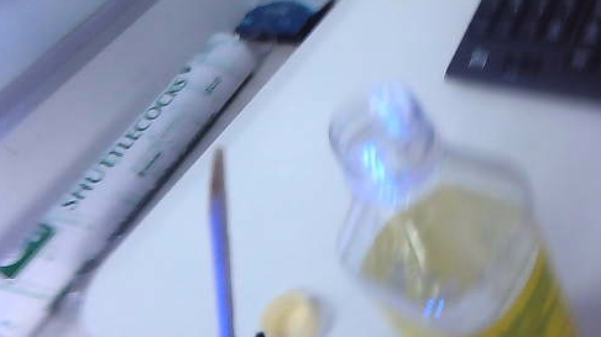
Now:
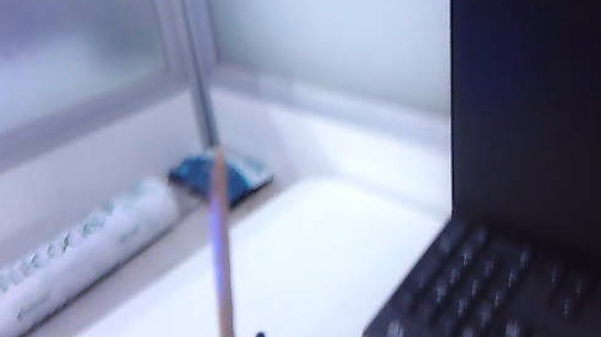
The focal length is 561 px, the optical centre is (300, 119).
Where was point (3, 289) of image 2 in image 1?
[118, 155]
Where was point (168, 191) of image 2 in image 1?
[237, 39]
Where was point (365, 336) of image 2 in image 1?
[448, 74]
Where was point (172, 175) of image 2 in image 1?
[238, 29]
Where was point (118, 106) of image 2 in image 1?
out of view
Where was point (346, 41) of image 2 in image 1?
out of view
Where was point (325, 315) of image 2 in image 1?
[408, 74]
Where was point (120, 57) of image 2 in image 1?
out of view
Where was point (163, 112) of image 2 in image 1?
out of view
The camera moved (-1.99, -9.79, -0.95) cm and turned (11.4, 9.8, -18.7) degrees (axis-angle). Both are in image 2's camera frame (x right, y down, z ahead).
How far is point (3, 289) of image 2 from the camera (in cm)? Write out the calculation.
Same point in image 1: (118, 155)
Lens distortion: small
Corrected for the turn = (118, 155) rotated by (-11.4, -9.8, 18.7) degrees = (-21, 191)
Parallax in y = 191 - 289 = -98 px
Pixels from centre = 191 - 119 = 72 px
Depth = (focal length * move down - pixels from centre * move ahead) / parallax = (561 * (-9.79) - 72 * (-0.95)) / (-98) = (-5492.19 - (-68.4)) / (-98) = -5423.79 / (-98) = 55.3 cm
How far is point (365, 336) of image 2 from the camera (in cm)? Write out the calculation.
Same point in image 1: (448, 74)
Lens distortion: small
Corrected for the turn = (448, 74) rotated by (-11.4, -9.8, 18.7) degrees = (340, 218)
Parallax in y = 218 - 336 = -118 px
Pixels from centre = 218 - 119 = 99 px
Depth = (focal length * move down - pixels from centre * move ahead) / parallax = (561 * (-9.79) - 99 * (-0.95)) / (-118) = (-5492.19 - (-94.05)) / (-118) = -5398.14 / (-118) = 45.7 cm
